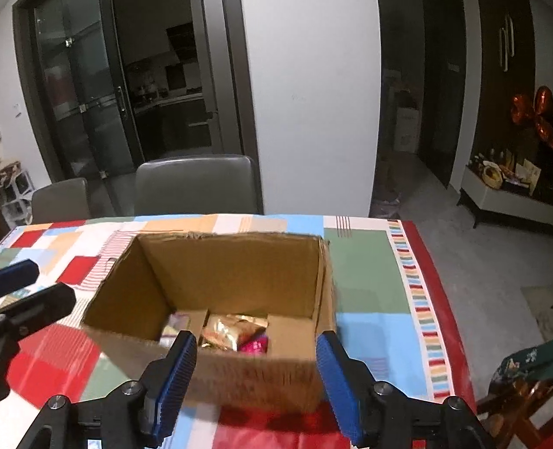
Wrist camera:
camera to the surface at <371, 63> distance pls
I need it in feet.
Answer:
3.3 feet
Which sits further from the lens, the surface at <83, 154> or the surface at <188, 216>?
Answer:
The surface at <83, 154>
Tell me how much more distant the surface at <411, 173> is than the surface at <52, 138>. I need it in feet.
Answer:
3.9 feet
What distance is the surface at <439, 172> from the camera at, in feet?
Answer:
8.2 feet
